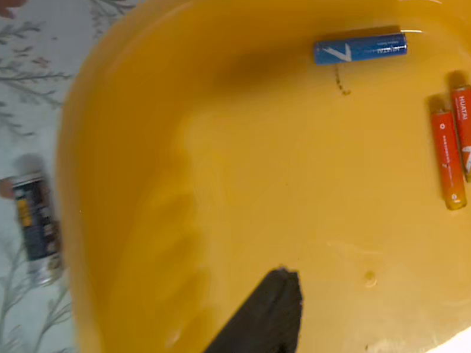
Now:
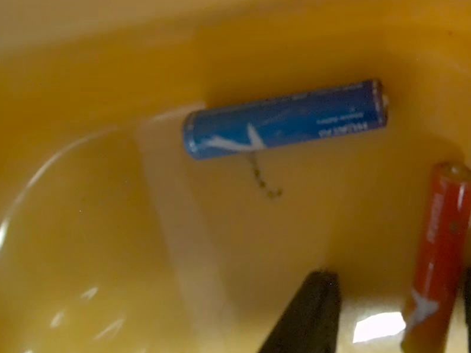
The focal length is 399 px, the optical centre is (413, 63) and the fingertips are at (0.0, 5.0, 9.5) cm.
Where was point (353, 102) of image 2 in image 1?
[397, 39]
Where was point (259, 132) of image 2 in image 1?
[350, 49]
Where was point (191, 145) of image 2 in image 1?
[316, 51]
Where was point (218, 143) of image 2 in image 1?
[331, 51]
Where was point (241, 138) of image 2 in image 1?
[342, 51]
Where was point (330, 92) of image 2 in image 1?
[382, 36]
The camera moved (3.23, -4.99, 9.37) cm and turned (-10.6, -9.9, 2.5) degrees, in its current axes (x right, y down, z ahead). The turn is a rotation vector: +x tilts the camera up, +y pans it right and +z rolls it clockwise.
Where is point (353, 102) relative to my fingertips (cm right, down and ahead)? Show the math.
In image 1: (397, 39)
Lens distortion: small
With the camera's turn undone = (397, 39) rotated by (10.6, 9.9, -2.5) degrees = (464, -38)
Disparity in y = -38 - 102 = -140 px
Pixels from centre = -38 - 63 = -101 px
Depth = (focal length · move down - pixels from centre · move ahead) / disparity = (399 · (-4.99) - (-101) · 9.37) / (-140) = (-1991.01 - (-946.37)) / (-140) = -1044.64 / (-140) = 7.5 cm
Right of the camera = (x - centre x) · depth / focal length = (353 - 413) · 7.5 / 399 = -1.1 cm
Down from the camera = (y - centre y) · depth / focal length = (102 - 63) · 7.5 / 399 = 0.7 cm
Offset = (right, down, depth) - fingertips = (-1.1, 0.7, 7.5) - (0.0, 5.0, 9.5) = (-1.1, -4.3, -2.0) cm
Would the fingertips close on that exact spot? no
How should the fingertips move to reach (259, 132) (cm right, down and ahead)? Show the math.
In image 1: (350, 49)
Lens distortion: small
With the camera's turn undone = (350, 49) rotated by (10.6, 9.9, -2.5) degrees = (417, -24)
Disparity in x = 417 - 259 = 158 px
Pixels from centre = 417 - 413 = 4 px
Depth = (focal length · move right - pixels from centre · move ahead) / disparity = (399 · 3.23 - 4 · 9.37) / 158 = (1288.77 - 37.48) / 158 = 1251.29 / 158 = 7.9 cm
Right of the camera = (x - centre x) · depth / focal length = (259 - 413) · 7.9 / 399 = -3.0 cm
Down from the camera = (y - centre y) · depth / focal length = (132 - 63) · 7.9 / 399 = 1.4 cm
Offset = (right, down, depth) - fingertips = (-3.0, 1.4, 7.9) - (0.0, 5.0, 9.5) = (-3.0, -3.6, -1.6) cm
Would the fingertips close on that exact spot? no
